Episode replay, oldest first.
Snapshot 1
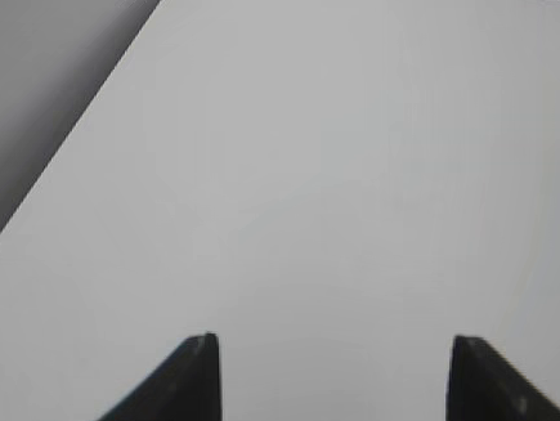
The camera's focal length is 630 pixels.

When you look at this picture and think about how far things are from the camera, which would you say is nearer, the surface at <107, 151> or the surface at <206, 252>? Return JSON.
{"value": "surface at <206, 252>"}
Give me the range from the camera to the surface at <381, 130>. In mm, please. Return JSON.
{"value_mm": 507}
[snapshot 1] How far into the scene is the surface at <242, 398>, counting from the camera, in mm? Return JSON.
{"value_mm": 359}
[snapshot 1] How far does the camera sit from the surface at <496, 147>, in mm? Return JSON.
{"value_mm": 493}
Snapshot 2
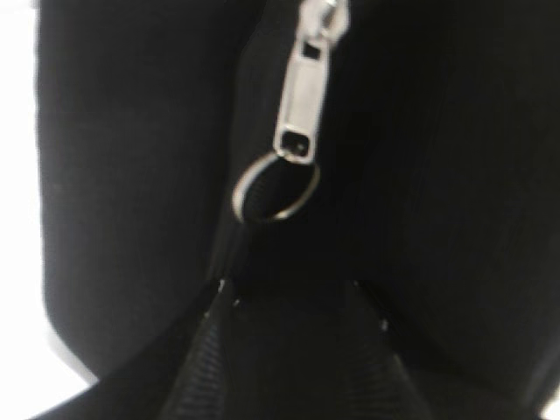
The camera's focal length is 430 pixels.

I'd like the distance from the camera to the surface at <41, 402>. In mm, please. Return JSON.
{"value_mm": 149}
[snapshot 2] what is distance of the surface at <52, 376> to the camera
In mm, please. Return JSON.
{"value_mm": 155}
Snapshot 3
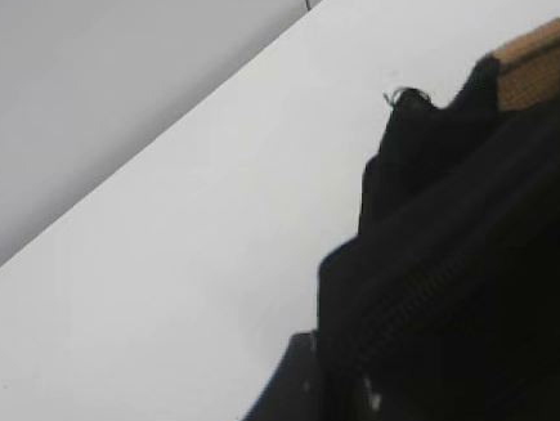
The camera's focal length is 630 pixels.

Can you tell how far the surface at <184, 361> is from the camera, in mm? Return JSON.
{"value_mm": 361}
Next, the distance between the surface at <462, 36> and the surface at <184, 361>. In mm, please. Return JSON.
{"value_mm": 326}
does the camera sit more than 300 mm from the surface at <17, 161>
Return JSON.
{"value": true}
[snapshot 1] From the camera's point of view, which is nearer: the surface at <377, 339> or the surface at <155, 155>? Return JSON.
{"value": "surface at <377, 339>"}
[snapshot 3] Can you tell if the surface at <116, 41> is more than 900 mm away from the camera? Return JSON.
{"value": false}
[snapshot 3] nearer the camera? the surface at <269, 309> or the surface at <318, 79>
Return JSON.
{"value": "surface at <269, 309>"}
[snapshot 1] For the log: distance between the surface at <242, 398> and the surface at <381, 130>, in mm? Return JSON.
{"value_mm": 248}
